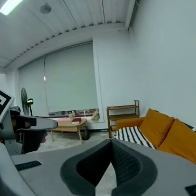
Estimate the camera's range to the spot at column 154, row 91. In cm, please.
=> 108.6 cm
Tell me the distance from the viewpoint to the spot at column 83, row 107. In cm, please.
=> 223.6 cm
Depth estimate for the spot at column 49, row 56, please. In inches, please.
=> 94.3 in
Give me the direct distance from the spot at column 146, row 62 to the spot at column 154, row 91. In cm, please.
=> 59.2 cm
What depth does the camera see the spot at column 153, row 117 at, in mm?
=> 892 mm
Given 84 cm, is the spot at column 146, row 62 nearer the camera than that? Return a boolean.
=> false
